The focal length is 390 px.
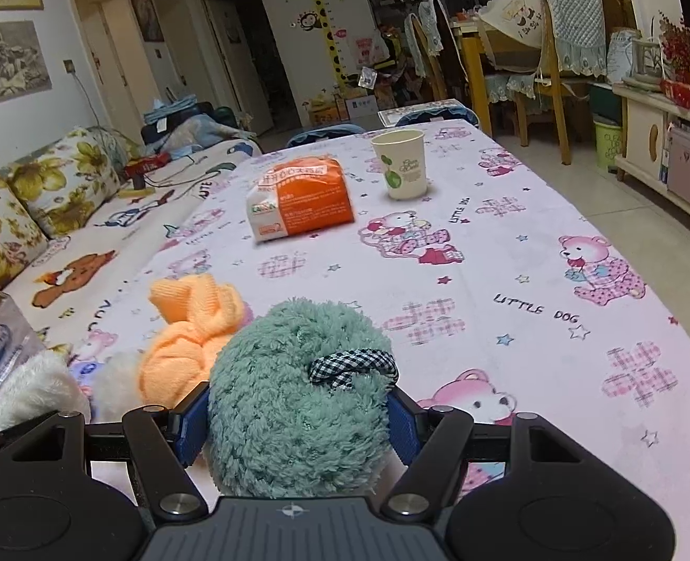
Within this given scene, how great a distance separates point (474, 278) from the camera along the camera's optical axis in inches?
11.39

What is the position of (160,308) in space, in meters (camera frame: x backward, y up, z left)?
(-0.219, -0.017, 0.112)

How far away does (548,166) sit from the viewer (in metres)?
1.581

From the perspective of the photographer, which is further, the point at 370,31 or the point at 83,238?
the point at 370,31

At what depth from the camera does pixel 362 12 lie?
3.056 metres

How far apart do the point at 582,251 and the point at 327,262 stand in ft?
0.757

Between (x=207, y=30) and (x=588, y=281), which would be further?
(x=207, y=30)

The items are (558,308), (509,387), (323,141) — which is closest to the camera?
(509,387)

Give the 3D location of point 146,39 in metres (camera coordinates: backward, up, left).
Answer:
(-2.145, 1.769, 1.350)

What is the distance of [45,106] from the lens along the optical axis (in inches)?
48.49

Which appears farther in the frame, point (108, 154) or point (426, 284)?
point (108, 154)

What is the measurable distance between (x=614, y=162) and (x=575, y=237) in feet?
4.823

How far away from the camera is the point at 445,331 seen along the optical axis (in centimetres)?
24.7

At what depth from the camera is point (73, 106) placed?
1427mm

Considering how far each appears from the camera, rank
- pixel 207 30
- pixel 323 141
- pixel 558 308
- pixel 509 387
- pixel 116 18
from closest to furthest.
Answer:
pixel 509 387 < pixel 558 308 < pixel 323 141 < pixel 116 18 < pixel 207 30

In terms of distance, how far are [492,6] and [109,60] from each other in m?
2.359

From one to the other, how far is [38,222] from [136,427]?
1.334 metres

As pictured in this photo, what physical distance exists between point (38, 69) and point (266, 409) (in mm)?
1978

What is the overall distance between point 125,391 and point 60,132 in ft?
5.865

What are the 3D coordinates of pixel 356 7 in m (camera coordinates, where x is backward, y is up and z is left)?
(-3.029, 2.563, -0.192)

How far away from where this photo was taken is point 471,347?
0.754 ft

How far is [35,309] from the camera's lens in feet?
2.150

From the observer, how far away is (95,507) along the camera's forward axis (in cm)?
4.4
